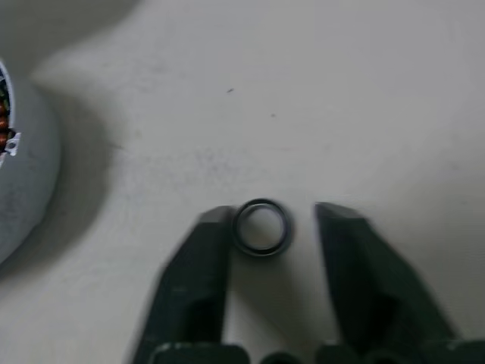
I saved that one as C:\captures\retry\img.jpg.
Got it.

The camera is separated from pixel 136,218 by 11 cm.
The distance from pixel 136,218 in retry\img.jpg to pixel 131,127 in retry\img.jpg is 4 cm.
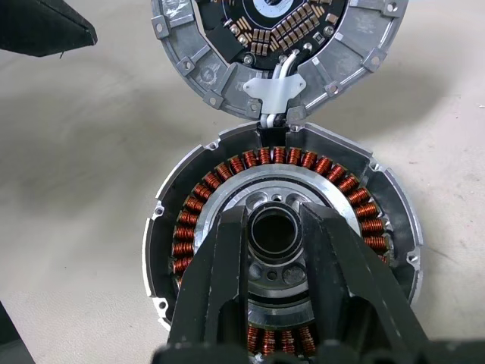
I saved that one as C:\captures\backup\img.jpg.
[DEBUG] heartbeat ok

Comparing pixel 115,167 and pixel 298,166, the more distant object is pixel 115,167.
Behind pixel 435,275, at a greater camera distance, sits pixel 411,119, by 3 cm.
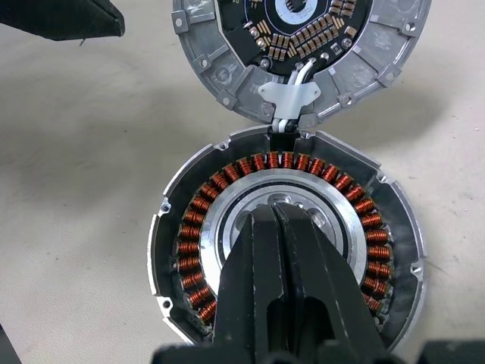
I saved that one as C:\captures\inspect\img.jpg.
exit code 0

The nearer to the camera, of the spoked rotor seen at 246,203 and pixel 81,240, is the spoked rotor seen at 246,203.
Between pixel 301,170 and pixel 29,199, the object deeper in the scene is pixel 29,199.
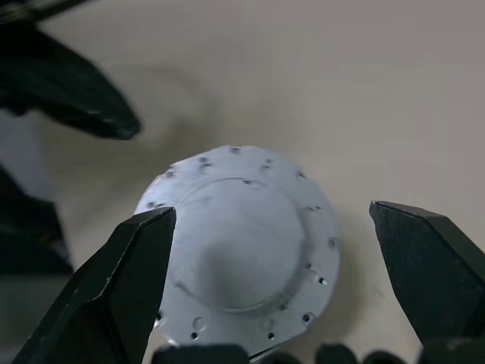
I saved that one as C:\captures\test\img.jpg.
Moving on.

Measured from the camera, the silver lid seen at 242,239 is 12 cm away.
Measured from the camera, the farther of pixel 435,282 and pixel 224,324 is pixel 224,324.
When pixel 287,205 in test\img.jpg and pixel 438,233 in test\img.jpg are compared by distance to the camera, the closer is pixel 438,233 in test\img.jpg.
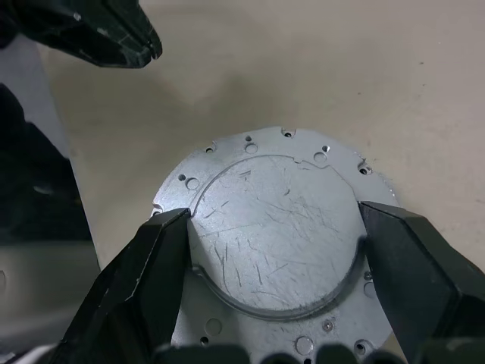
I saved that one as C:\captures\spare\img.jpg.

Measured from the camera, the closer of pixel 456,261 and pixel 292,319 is pixel 456,261.
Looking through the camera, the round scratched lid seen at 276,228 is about 9 cm away.
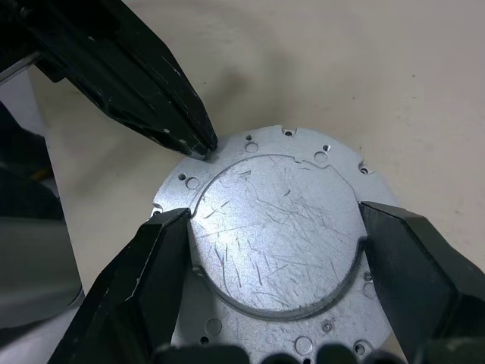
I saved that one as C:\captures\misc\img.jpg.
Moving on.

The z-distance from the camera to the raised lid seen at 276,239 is 9 cm.
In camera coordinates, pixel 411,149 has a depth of 14 cm.
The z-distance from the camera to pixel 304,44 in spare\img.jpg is 17 cm.
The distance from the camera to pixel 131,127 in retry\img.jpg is 13 cm.
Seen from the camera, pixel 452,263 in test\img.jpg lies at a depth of 7 cm.
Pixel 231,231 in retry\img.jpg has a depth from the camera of 11 cm.
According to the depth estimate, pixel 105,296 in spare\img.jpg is 6 cm from the camera.
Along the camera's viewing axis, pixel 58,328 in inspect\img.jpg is 14 cm out.
